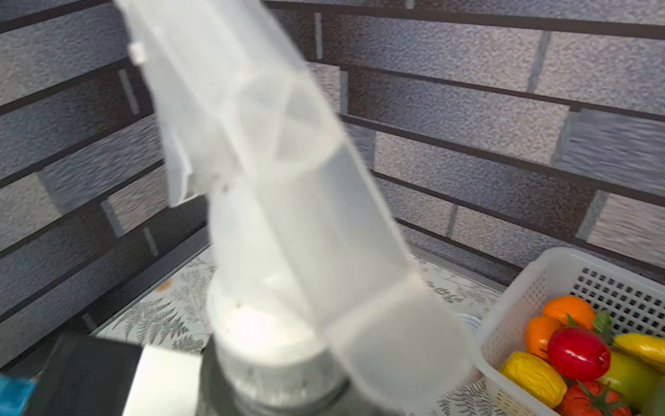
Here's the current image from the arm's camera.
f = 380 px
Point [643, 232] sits 575 millimetres from the camera.
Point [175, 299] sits 683 millimetres from the camera.
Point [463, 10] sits 574 millimetres from the camera.
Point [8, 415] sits 93 millimetres from the camera.
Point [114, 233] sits 661 millimetres from the camera.
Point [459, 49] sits 601 millimetres from the camera.
